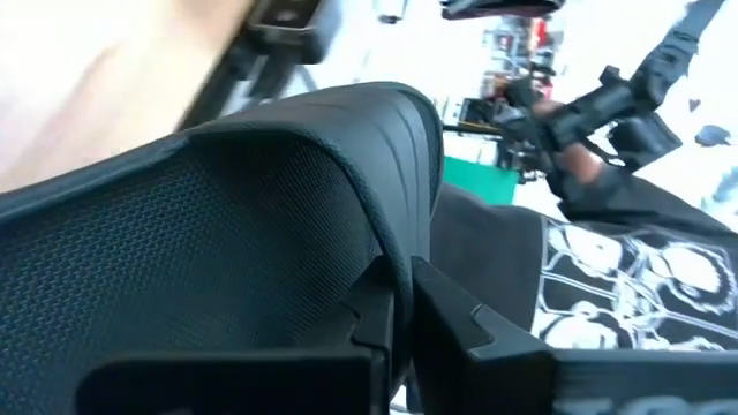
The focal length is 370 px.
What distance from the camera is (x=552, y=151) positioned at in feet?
1.701

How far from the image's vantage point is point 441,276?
8.8cm

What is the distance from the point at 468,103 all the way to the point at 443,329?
5264 millimetres

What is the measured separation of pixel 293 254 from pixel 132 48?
0.459ft

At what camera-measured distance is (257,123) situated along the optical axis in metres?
0.087

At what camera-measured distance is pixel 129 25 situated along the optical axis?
174mm

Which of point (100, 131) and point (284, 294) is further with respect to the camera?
point (100, 131)

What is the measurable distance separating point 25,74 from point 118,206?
0.331ft

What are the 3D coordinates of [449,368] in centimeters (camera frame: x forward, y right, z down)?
(6.5, 1.3, 2.7)

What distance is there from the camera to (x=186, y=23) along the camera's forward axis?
0.201 m

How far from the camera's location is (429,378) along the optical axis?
0.250 feet

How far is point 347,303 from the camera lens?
73 mm

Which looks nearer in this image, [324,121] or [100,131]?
[324,121]

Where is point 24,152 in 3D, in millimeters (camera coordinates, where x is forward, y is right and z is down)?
(146, -136, -23)

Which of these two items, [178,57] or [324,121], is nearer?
[324,121]

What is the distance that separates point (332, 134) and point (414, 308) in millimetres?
43

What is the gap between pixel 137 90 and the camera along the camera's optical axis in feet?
0.601
